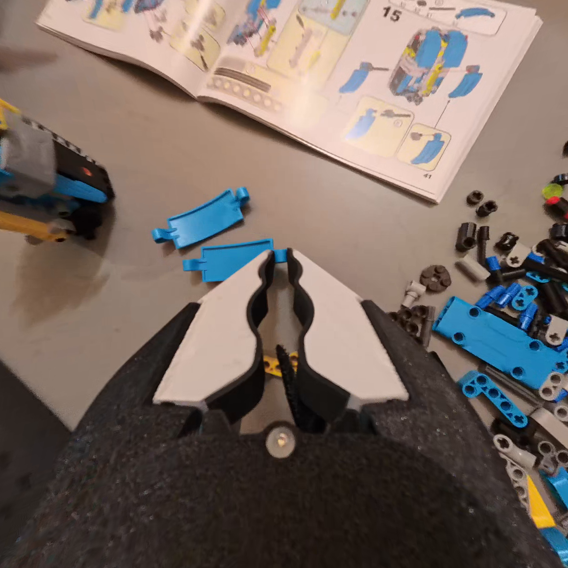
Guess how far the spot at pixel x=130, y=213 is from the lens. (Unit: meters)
0.195 m.
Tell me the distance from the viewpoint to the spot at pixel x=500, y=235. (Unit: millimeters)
149 mm.
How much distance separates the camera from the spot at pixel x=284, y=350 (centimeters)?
16.4 cm.
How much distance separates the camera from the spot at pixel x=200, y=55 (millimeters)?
182 mm.
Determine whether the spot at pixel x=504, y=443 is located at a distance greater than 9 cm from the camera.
Yes.
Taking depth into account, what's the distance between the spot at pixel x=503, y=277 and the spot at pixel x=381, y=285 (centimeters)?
6.4 cm.
